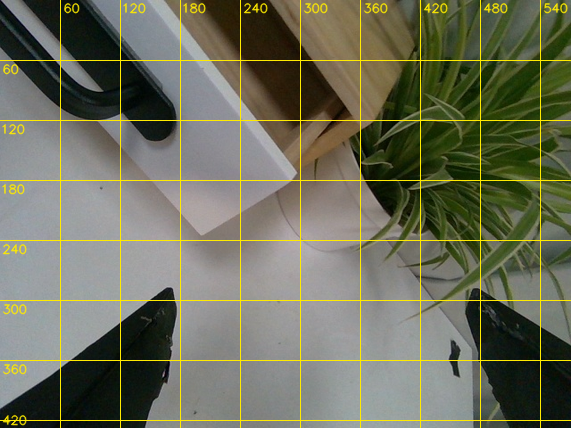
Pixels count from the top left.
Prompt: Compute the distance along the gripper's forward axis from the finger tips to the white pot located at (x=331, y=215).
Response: 10.9 in

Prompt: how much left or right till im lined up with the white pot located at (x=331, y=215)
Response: right 1.7 in

